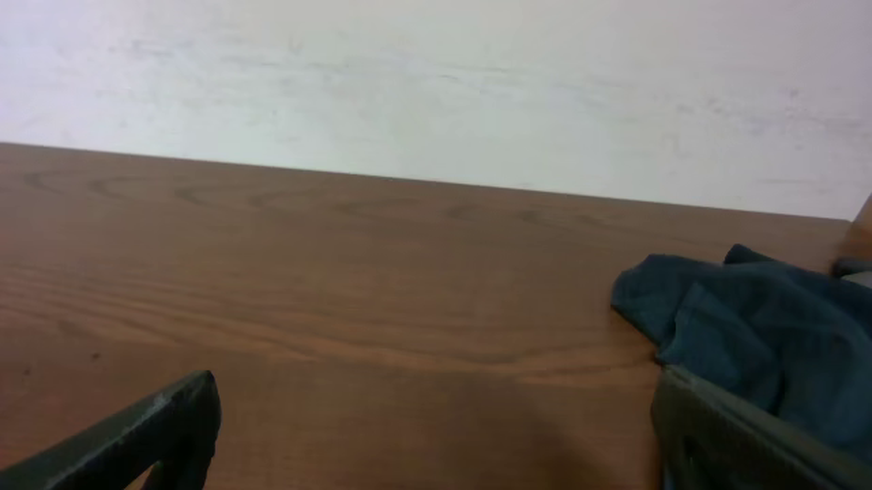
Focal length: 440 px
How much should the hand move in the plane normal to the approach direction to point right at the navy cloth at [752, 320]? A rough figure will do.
250 mm right and 127 mm down
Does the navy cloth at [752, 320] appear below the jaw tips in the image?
no
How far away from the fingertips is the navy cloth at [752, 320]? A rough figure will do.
354 mm
